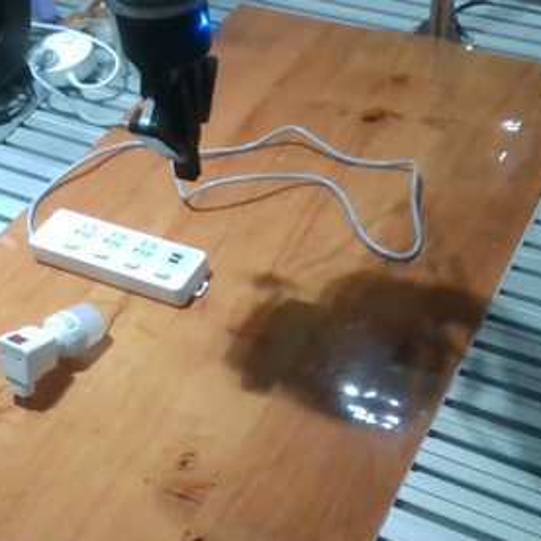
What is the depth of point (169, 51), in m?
0.715
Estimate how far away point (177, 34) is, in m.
0.707
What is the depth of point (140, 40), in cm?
71.0
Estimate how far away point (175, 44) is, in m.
0.712
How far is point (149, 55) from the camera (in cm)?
71.8
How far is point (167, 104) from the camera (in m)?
0.754
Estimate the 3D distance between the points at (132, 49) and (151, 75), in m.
0.024
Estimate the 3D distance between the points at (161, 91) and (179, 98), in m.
0.024
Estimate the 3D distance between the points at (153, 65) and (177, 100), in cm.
4.4
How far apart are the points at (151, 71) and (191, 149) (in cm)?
11.6
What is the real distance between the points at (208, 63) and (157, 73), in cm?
9.3
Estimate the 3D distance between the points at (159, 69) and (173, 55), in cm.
1.6
